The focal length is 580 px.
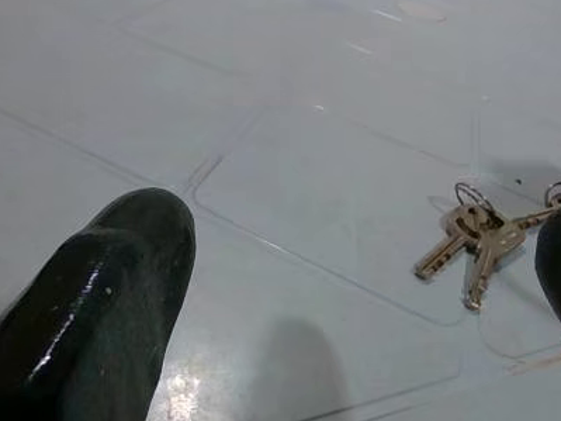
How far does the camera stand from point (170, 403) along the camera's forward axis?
14.7cm

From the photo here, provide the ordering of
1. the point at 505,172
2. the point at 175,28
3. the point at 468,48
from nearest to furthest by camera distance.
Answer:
1. the point at 505,172
2. the point at 175,28
3. the point at 468,48

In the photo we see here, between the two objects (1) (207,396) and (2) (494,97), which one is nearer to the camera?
(1) (207,396)

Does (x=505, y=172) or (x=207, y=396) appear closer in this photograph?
(x=207, y=396)

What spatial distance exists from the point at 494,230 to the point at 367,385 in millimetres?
99

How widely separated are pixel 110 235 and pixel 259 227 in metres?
0.132

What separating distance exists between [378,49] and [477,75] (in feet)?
0.241

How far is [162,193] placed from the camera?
0.100m

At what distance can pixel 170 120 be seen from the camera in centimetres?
26.4

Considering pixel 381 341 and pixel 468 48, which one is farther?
pixel 468 48

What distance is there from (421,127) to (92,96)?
16.7 cm

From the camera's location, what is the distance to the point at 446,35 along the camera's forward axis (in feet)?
1.539

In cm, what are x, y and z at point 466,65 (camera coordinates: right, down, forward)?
(13.8, -10.8, 41.3)

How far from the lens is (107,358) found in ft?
0.232

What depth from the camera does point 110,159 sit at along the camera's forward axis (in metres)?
0.229

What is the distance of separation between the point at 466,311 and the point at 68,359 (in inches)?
6.14

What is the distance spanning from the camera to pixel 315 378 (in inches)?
6.32

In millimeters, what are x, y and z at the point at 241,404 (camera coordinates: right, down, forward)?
(-10, 49, 150)

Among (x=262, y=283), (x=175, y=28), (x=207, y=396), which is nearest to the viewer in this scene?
(x=207, y=396)

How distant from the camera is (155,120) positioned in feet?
0.858

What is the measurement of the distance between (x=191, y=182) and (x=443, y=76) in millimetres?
230

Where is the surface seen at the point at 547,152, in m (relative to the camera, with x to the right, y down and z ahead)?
(0.150, -0.032, 0.310)

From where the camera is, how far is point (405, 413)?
0.156 meters
